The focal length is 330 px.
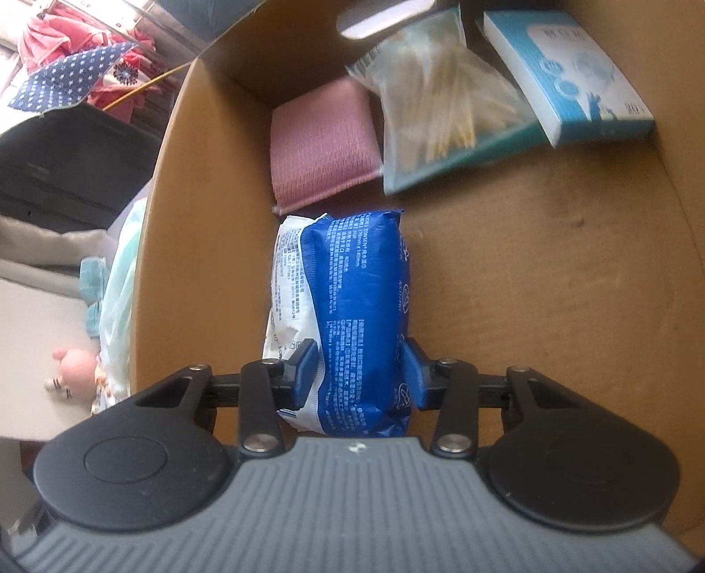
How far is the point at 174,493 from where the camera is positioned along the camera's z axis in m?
0.038

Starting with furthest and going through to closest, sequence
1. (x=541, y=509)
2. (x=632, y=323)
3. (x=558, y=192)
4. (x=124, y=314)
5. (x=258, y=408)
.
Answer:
(x=124, y=314), (x=558, y=192), (x=632, y=323), (x=258, y=408), (x=541, y=509)

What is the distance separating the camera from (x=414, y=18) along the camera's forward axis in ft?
0.569

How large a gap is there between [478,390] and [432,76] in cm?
17.5

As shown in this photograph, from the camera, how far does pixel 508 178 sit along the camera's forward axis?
160 millimetres

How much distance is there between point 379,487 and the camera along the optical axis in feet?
0.147

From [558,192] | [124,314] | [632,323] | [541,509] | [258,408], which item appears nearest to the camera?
[541,509]

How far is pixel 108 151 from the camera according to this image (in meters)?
0.639

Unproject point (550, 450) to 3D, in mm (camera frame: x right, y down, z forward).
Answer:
(38, 35, 49)

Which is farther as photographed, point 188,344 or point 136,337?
point 188,344

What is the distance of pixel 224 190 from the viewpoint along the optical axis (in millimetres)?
184

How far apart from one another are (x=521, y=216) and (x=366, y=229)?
0.085m

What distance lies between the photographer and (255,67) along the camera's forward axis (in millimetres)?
203

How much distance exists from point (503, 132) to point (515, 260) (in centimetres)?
7.0

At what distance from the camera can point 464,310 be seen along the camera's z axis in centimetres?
16.1

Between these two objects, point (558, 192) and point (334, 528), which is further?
point (558, 192)

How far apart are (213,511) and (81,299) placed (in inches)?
27.47

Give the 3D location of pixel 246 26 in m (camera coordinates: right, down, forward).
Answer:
(-0.075, -0.166, 0.170)

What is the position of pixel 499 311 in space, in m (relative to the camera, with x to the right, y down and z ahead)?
(0.071, 0.021, 0.151)

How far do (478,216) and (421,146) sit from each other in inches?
1.98

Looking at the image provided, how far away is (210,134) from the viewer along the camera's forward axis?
182mm

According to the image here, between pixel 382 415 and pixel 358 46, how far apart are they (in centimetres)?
23.3

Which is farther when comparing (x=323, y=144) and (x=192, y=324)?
(x=323, y=144)
